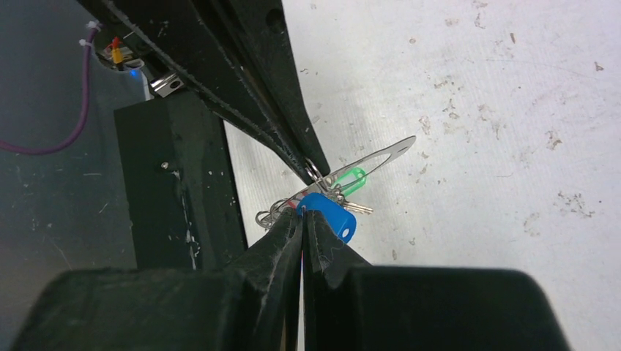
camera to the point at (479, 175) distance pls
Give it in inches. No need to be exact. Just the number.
13
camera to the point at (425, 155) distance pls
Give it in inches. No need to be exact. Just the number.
14
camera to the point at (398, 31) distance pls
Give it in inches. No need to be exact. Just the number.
15
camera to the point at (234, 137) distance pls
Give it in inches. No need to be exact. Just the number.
15
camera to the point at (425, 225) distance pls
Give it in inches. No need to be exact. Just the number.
13
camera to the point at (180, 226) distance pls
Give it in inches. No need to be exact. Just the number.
15
